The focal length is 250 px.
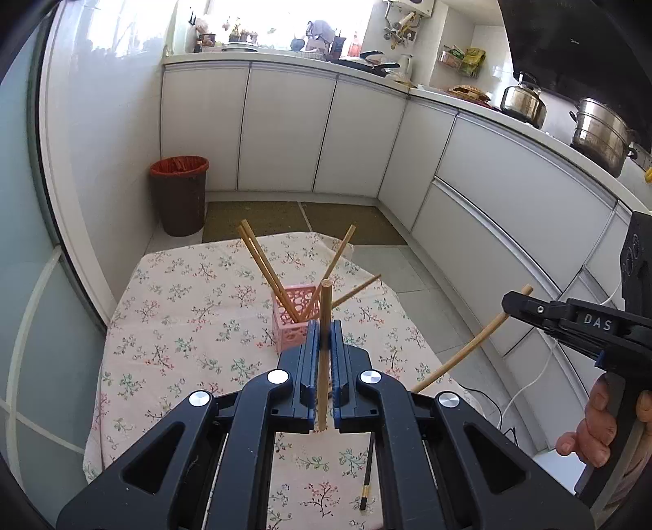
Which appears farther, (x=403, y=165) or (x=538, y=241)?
(x=403, y=165)

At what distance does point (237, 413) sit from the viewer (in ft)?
0.189

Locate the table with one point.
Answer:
(183, 310)

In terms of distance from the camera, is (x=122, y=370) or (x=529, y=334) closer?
(x=122, y=370)

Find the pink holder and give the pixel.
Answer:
[291,322]

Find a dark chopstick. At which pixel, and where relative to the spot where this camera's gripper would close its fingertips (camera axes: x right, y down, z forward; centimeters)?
(368,477), offset (6.0, 26.5, 12.8)

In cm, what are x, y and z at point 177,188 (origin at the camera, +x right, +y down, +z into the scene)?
(-56.9, -29.8, 81.0)

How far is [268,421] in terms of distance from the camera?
0.059 metres

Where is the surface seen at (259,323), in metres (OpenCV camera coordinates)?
(-0.121, 0.104, 0.439)

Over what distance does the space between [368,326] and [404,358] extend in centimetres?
9.4

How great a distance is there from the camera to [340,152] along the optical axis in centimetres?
120.9

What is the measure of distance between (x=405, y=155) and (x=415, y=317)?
81.5 cm

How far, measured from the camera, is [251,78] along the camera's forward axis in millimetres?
832

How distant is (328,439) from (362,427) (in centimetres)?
30.6

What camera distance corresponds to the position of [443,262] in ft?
3.252

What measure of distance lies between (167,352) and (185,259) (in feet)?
0.781

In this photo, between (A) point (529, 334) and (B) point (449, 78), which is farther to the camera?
(B) point (449, 78)

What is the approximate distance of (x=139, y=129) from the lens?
624 mm

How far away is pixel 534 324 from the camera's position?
0.144 metres

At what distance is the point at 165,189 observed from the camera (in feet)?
2.615
